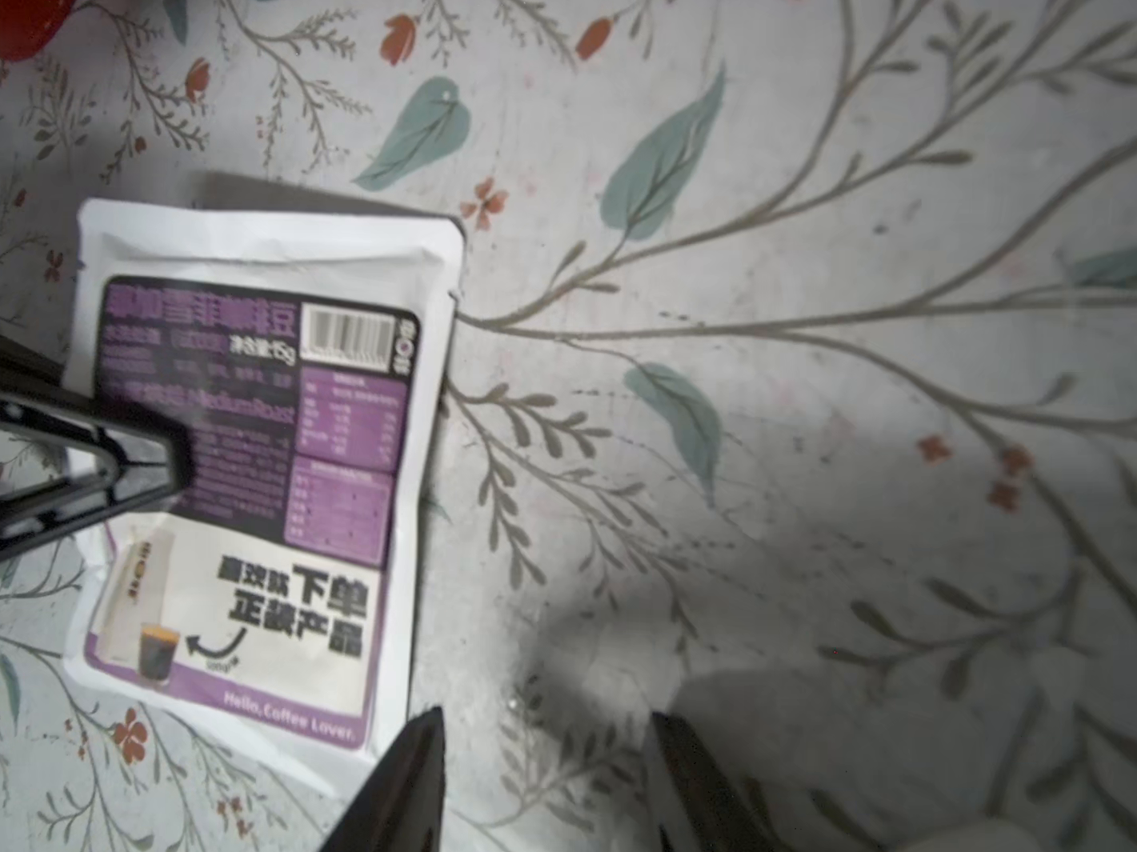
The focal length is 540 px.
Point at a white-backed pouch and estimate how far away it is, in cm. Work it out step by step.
Location: (263, 323)
Endpoints: (222, 741), (273, 212)
Apparent span = √((273 - 222)² + (741 - 212)²) = 531 px
Physical span ≈ 12.8 cm
Depth = focal length · physical span / apparent span = 540 · 12.8 / 531 = 13.0 cm
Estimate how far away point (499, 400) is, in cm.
11.4
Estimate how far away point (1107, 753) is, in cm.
7.3
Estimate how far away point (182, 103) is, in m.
0.164
